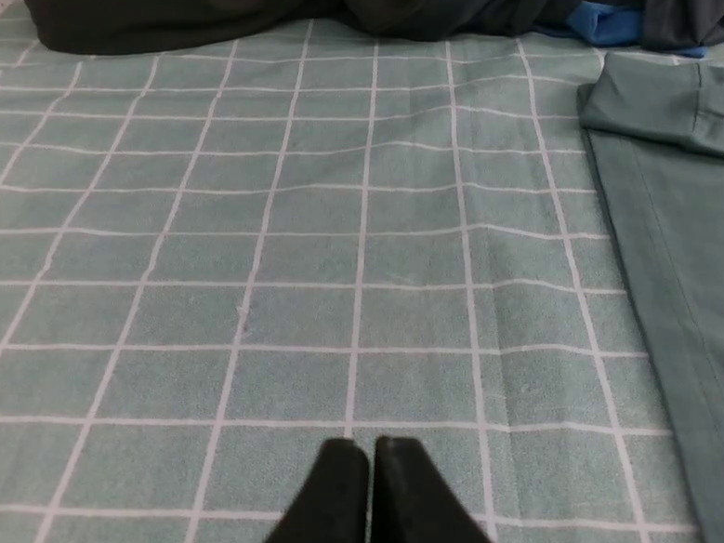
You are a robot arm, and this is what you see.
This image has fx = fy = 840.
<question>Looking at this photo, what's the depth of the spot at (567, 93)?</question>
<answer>It's about 49.5 cm away.</answer>
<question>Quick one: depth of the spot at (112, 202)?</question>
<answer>About 42.0 cm.</answer>
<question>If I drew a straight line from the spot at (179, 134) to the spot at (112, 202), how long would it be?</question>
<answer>About 7.2 cm apart.</answer>
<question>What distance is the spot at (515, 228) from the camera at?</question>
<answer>Depth: 38.8 cm.</answer>
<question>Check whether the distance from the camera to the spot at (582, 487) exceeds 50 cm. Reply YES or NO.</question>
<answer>NO</answer>
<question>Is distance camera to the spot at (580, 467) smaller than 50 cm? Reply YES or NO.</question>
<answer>YES</answer>
